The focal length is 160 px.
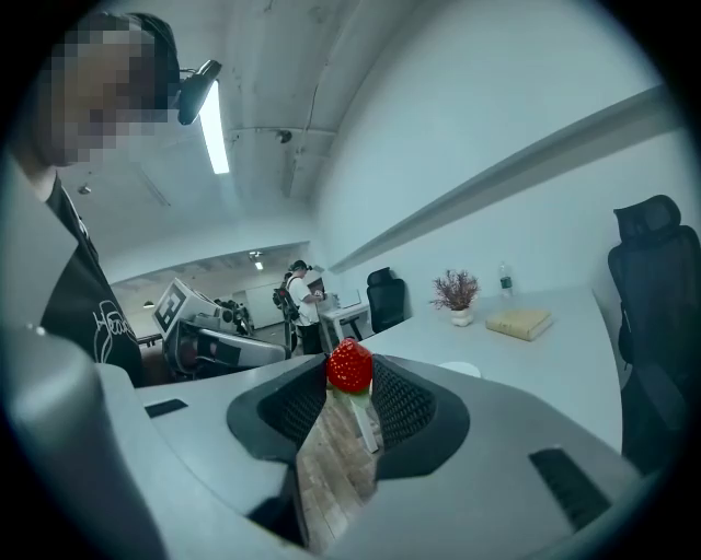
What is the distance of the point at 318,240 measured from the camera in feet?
10.423

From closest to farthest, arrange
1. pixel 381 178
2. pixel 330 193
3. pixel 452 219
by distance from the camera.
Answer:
1. pixel 452 219
2. pixel 381 178
3. pixel 330 193

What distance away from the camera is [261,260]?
4.531m

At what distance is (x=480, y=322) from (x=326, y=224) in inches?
99.71

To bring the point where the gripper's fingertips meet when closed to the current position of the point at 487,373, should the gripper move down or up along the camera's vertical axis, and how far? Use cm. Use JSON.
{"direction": "down", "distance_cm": 20.6}

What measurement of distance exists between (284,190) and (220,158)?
167.6 cm

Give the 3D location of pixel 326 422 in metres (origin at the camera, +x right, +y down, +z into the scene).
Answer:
(-0.196, 1.200, 1.087)

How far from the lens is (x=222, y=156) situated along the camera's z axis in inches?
52.22

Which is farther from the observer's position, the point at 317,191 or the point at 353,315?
the point at 317,191

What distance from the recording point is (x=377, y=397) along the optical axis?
0.092 meters

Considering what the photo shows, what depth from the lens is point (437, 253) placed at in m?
1.220

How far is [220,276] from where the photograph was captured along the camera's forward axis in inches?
162.33

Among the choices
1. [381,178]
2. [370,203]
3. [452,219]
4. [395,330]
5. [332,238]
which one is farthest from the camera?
[332,238]

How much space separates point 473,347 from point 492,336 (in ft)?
0.333

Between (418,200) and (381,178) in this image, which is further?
(381,178)

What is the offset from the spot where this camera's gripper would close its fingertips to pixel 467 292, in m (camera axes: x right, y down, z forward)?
(0.522, 0.018, 0.537)

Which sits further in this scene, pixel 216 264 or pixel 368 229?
pixel 216 264

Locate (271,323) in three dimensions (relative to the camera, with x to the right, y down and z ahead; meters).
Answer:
(-2.278, 1.334, 4.367)

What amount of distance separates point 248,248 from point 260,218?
0.621m

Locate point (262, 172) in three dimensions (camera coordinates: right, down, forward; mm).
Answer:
(-1452, -1717, 2261)

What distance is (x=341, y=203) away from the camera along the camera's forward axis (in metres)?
2.125

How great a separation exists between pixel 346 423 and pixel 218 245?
3.096 meters

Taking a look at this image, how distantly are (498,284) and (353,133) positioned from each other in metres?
2.019

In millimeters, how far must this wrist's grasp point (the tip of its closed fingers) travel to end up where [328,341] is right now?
2808

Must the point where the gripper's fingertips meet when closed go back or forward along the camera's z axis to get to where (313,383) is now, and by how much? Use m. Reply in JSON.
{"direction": "back", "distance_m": 0.021}

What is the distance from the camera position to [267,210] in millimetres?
2809

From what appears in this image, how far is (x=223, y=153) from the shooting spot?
1289 mm
